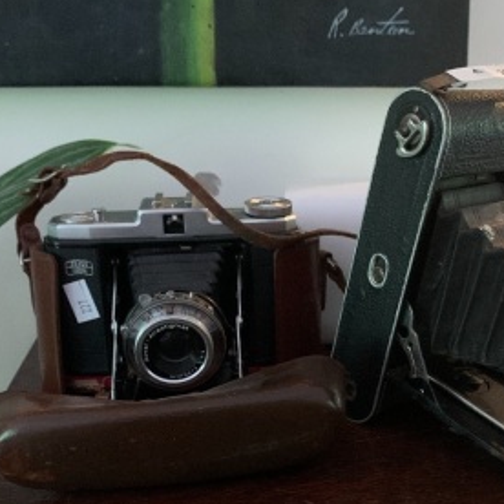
Along the viewing direction, how far away is the black folding bellows camera at <492, 291> (inches)? Answer: 21.3in
Along the viewing direction, how far away is the camera lens at <174, 340> (inches)? Answer: 22.6in
Along the viewing direction, how far away is the camera bellows at <495, 282> (inches)? Answer: 21.3in
